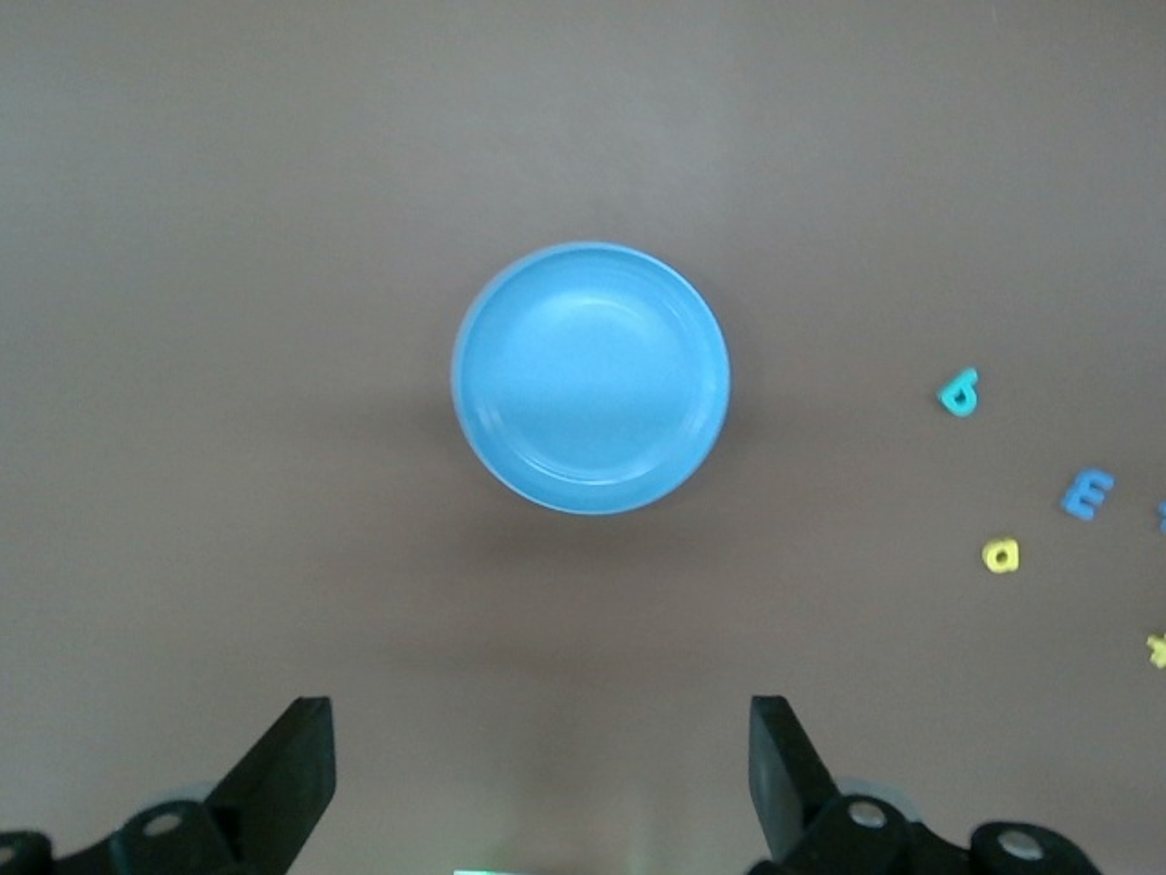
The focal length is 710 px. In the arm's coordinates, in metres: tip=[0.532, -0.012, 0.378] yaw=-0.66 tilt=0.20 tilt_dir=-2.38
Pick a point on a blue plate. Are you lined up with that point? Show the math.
Blue plate: pixel (589, 354)
Going straight down, the gripper lands at: (588, 387)
Offset right in the image ≈ 0.000 m
Offset up in the image ≈ 0.024 m
Image right, in the arm's axes = (cos(yaw), sin(yaw)) = (cos(-0.66), sin(-0.66)) = (0.790, -0.613)
Image up, in the arm's axes = (-sin(yaw), cos(yaw)) = (0.613, 0.790)
Move = offset right · image right + offset up · image up = 0.000 · (0.790, -0.613) + 0.024 · (0.613, 0.790) = (0.015, 0.019) m
New position = tip + move = (0.532, -0.012) + (0.015, 0.019) = (0.547, 0.007) m
Distance to move = √(0.015² + 0.019²) = 0.024 m
Lined up (within 0.02 m)? 0.024 ≥ 0.02, so no
